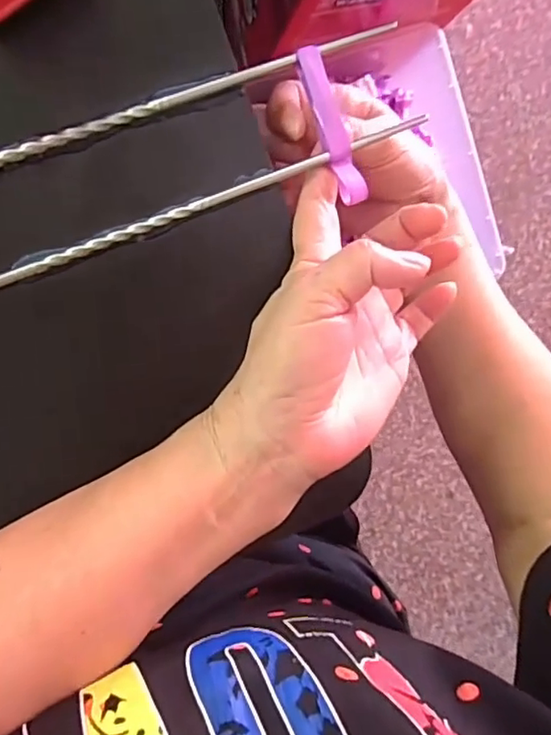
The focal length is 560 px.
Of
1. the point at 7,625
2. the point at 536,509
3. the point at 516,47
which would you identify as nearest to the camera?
the point at 7,625

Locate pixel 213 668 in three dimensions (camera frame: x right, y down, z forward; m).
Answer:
(-0.026, 0.124, 0.236)

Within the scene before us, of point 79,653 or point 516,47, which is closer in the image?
point 79,653

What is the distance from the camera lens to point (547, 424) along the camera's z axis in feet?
1.144

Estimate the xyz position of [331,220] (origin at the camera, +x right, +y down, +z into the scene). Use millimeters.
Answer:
(26, -70, 268)

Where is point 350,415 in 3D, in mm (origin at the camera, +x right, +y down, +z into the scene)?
(31, 20, 245)

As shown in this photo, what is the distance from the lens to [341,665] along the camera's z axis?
0.237 metres

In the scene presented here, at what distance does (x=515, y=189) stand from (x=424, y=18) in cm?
56.8

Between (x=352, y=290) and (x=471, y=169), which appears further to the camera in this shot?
(x=471, y=169)

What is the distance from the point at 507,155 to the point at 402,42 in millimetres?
547

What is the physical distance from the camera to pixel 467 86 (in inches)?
43.69

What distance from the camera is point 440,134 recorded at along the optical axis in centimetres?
67.8

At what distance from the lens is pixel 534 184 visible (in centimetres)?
115.1

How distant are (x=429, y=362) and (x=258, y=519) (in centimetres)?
18.0

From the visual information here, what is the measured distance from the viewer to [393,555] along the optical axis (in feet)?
3.861

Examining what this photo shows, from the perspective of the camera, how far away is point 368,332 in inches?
10.31

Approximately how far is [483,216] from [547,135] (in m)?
0.625

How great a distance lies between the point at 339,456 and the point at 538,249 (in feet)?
3.528

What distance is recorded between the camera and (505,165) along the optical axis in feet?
3.756

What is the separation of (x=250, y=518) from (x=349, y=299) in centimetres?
10.1

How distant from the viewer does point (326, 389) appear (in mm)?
232

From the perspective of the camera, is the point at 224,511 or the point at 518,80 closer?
the point at 224,511

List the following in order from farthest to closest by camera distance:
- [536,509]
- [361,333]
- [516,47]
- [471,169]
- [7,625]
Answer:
[516,47] > [471,169] > [536,509] > [361,333] > [7,625]
